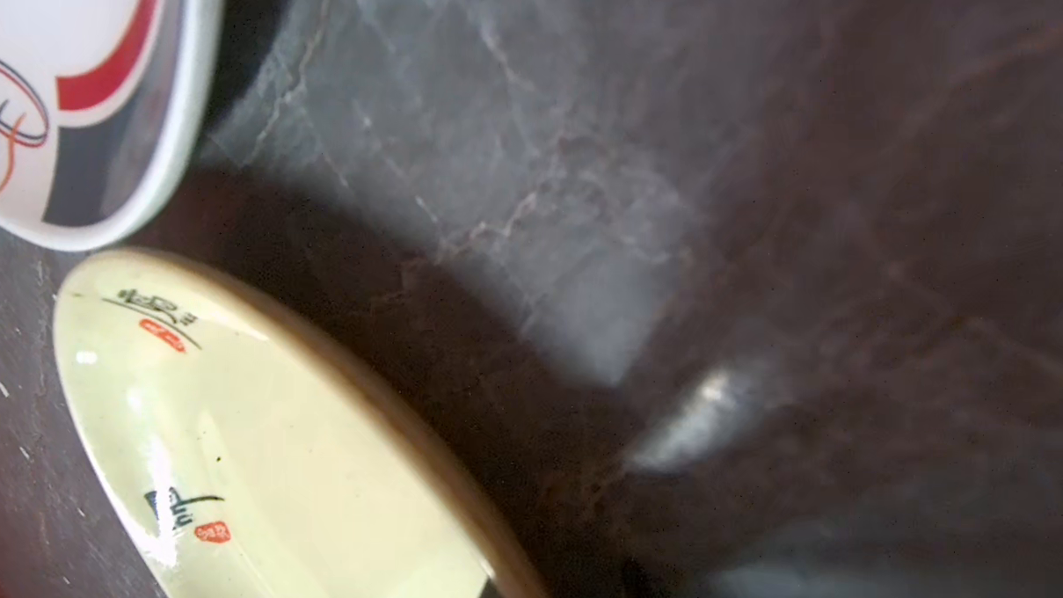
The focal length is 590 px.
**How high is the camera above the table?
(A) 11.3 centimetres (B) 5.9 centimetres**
B

